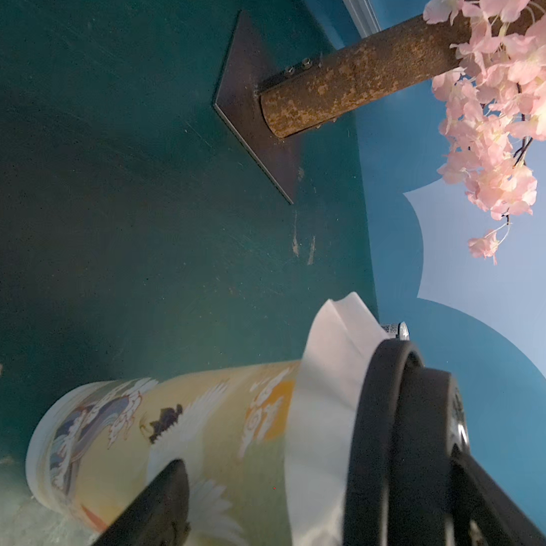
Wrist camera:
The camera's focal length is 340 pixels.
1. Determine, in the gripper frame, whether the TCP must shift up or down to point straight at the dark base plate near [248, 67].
Up.
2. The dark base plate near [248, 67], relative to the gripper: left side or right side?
Left.
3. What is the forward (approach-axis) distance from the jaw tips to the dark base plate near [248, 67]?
12.8 in.
